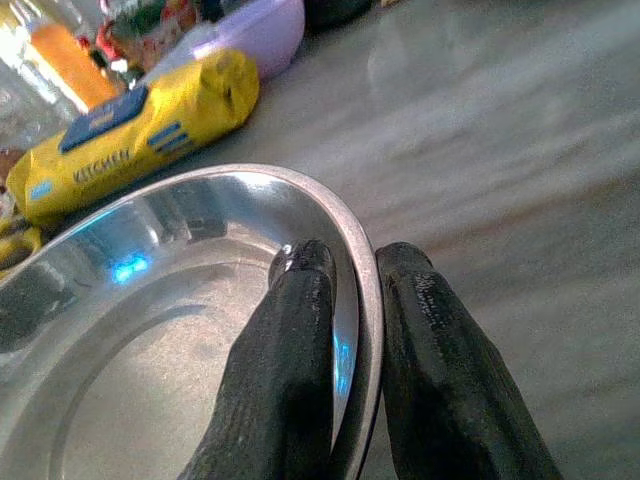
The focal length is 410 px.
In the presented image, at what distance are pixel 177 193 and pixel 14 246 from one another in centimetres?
27.0

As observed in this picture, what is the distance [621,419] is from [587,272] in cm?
3.9

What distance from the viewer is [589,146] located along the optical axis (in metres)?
0.140

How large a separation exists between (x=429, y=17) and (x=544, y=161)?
0.709 ft

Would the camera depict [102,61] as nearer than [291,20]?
No

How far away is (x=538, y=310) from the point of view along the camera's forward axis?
10.8 centimetres

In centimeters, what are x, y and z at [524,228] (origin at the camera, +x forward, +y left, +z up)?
(12.9, -6.5, 0.2)

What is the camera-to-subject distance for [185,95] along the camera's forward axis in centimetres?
29.8

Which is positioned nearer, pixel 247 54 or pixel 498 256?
pixel 498 256

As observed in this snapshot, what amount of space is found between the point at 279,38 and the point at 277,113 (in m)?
0.115

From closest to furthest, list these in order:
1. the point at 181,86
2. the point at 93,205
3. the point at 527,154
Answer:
the point at 527,154
the point at 181,86
the point at 93,205

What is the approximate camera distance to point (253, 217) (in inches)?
6.10

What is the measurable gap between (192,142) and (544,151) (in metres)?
0.252

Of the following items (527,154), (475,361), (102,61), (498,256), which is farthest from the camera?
(102,61)

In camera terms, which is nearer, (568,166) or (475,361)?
(475,361)

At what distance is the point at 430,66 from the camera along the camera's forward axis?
247 mm

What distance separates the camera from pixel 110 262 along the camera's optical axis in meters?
0.174

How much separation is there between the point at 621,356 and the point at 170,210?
0.509 feet

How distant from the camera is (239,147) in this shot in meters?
0.305

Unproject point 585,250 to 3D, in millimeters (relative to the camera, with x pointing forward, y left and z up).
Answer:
(113, -74, -4)

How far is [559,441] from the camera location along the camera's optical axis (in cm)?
8.5

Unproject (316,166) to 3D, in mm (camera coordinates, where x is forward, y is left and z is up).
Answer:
(228, 3, 39)

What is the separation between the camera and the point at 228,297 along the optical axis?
0.509 ft
